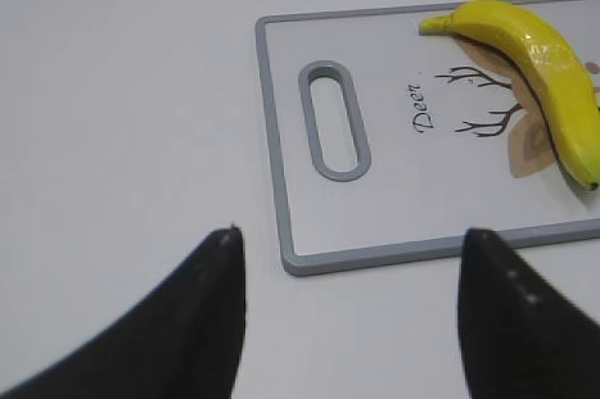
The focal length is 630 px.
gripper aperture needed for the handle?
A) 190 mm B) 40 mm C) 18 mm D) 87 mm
B
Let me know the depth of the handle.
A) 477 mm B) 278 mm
A
